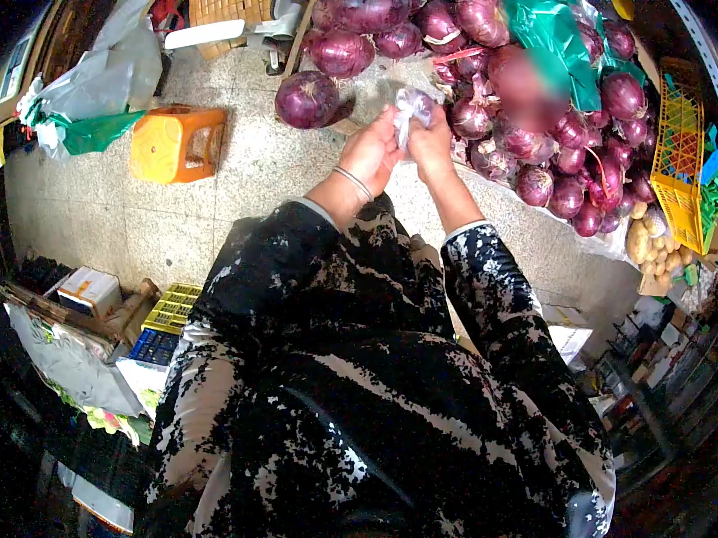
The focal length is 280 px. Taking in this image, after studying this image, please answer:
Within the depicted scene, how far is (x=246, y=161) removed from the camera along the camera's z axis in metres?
1.04

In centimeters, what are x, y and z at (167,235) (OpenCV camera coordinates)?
(-99.1, -18.3, 117.1)

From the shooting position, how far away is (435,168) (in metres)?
0.32

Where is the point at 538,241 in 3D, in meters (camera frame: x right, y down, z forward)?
(1.015, -0.168, 1.331)

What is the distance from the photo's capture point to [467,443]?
0.14 meters

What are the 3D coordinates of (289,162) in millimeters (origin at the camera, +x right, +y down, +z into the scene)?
(-287, -440, 1054)

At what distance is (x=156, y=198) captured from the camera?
108.2 centimetres

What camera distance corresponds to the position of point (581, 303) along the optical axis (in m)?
1.62

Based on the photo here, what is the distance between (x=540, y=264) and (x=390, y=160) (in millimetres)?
1512

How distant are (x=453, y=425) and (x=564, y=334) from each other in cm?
173.3

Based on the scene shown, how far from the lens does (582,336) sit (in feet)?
4.51

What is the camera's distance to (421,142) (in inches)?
12.61

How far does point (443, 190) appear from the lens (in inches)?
12.78

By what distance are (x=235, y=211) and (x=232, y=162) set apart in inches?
8.63

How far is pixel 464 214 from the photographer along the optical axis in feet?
1.07

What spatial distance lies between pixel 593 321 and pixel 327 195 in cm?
255.1
